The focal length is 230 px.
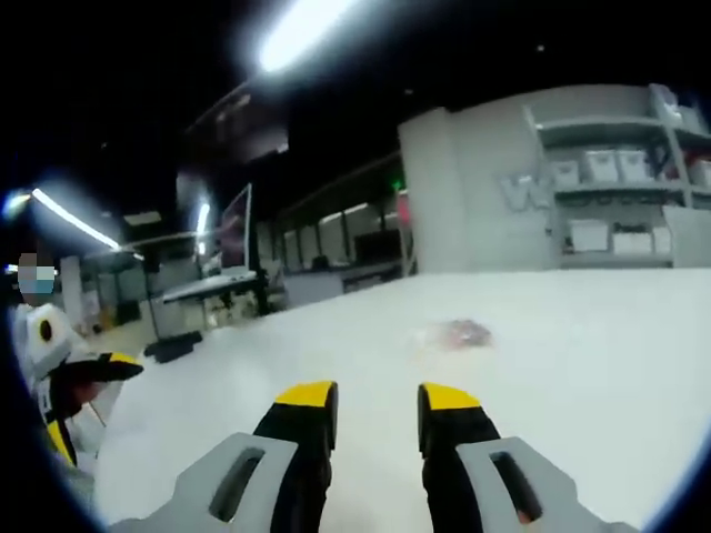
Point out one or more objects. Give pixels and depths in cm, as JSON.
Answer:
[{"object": "bag", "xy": [462, 333], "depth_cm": 32.1}]

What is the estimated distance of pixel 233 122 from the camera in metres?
0.517

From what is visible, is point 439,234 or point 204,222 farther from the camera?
point 204,222

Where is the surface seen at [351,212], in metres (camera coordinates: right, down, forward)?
(-0.335, -1.095, 3.925)

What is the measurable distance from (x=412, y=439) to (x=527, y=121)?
121.30 inches

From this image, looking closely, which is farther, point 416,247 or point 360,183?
point 360,183

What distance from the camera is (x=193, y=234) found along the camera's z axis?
11.683 feet

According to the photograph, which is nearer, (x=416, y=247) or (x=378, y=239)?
(x=416, y=247)

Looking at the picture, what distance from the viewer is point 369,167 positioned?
3574 mm

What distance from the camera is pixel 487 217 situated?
2420mm

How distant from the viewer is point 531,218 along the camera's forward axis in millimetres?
2074

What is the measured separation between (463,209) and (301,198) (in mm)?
3411

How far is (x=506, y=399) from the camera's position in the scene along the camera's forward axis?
0.570 ft

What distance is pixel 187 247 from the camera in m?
3.405

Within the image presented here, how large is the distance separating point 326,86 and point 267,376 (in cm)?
285.1

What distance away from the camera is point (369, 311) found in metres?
0.587

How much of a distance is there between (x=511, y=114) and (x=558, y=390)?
3.055m

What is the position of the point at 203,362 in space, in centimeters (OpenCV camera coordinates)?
(-30.1, 15.5, 32.3)
